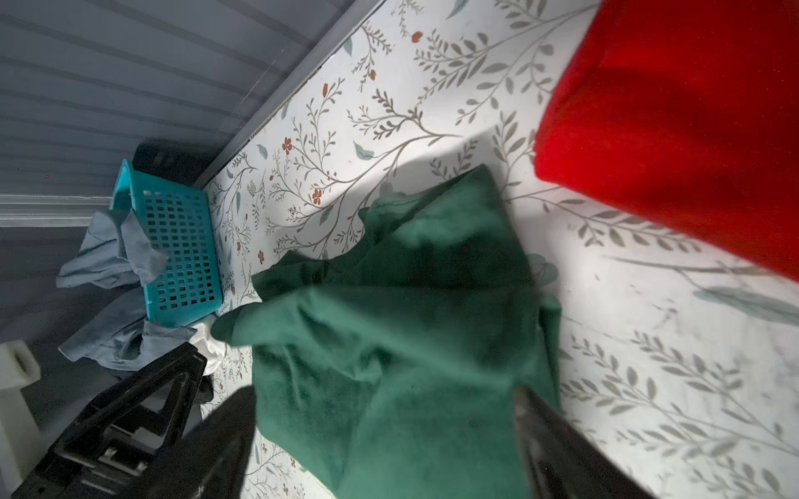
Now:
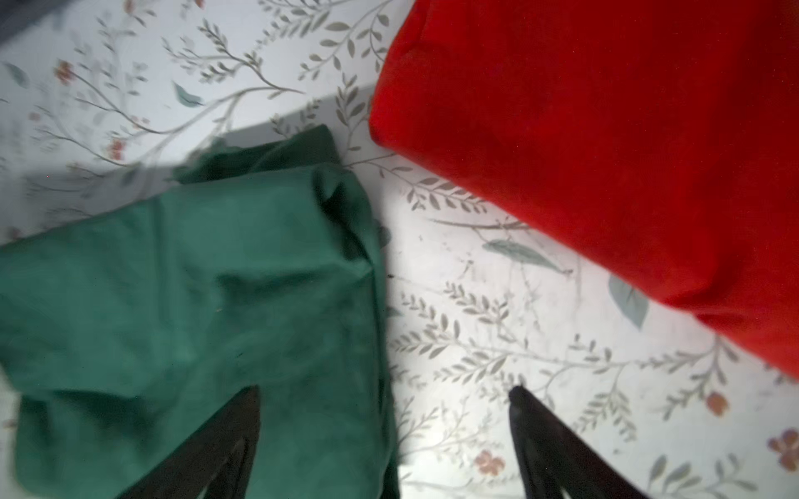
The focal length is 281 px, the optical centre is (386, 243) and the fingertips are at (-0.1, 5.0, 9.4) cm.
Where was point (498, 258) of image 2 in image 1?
[722, 311]
